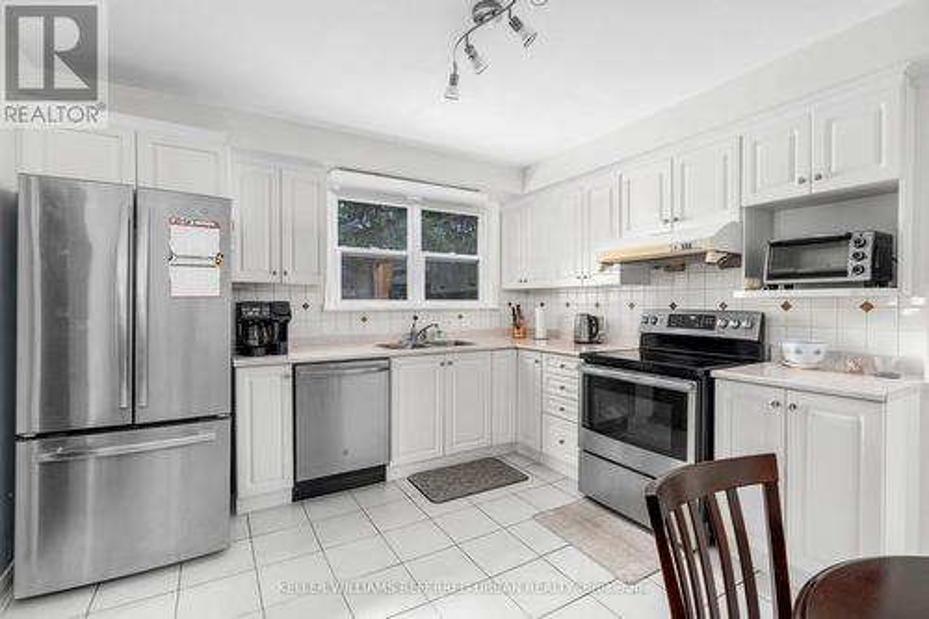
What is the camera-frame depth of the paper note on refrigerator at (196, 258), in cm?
222.7
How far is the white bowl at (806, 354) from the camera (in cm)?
230.3
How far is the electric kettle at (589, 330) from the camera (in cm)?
365.2
